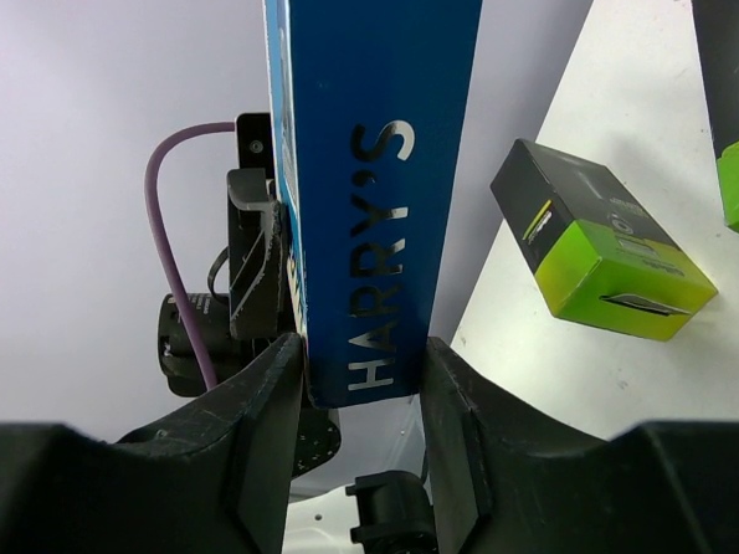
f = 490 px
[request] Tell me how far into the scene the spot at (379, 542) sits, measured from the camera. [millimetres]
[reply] 422mm
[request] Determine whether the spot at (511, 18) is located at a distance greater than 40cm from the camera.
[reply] Yes
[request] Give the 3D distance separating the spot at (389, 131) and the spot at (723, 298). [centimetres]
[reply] 33.2cm
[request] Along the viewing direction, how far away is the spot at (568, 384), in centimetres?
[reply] 44.8cm
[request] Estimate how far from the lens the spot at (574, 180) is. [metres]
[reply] 0.401m
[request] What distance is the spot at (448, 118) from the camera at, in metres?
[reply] 0.093m
